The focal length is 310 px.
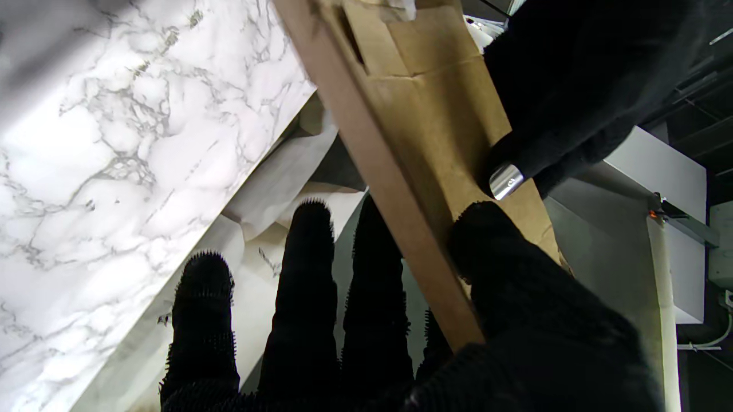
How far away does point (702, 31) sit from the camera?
0.121 m

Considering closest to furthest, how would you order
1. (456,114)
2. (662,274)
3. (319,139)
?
(456,114) < (319,139) < (662,274)

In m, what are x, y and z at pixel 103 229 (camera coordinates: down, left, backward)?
(0.016, 0.199, -0.241)

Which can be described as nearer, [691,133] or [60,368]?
[60,368]

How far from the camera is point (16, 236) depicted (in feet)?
0.574

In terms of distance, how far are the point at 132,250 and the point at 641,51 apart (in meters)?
0.385

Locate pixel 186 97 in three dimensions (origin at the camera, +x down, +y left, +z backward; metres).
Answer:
(-0.090, 0.140, -0.251)

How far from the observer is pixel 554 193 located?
1041 mm

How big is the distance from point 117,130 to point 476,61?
0.746 ft

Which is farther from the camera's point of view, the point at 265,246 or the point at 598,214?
the point at 598,214

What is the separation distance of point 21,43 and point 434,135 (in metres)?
0.181

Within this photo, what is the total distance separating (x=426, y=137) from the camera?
12.6cm

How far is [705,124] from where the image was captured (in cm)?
259.9

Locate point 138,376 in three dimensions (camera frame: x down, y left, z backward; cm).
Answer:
(29.4, 38.8, -54.2)

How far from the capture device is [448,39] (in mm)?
154

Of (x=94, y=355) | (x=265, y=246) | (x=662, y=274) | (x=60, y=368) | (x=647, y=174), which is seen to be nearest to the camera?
(x=60, y=368)

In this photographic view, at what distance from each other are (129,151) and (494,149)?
0.244m

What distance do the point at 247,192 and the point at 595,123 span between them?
28.10 inches

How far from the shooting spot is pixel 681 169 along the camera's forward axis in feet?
8.041

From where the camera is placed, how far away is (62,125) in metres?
0.167

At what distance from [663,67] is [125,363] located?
2.435 ft

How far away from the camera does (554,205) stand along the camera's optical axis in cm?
102.7

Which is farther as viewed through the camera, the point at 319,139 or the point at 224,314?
the point at 319,139
